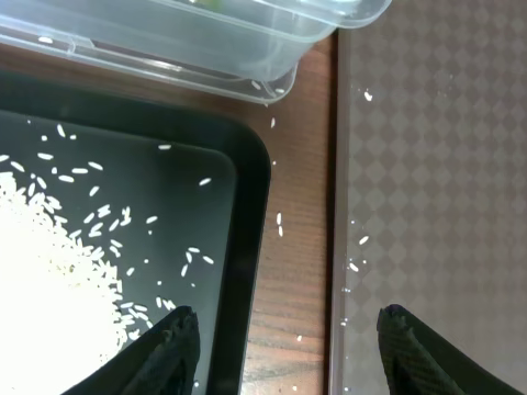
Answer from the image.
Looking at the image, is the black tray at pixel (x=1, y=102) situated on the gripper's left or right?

Left

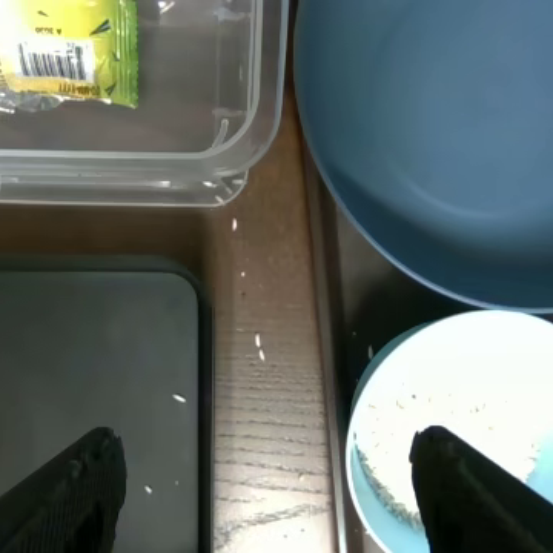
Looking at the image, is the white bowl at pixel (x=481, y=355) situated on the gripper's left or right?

Right

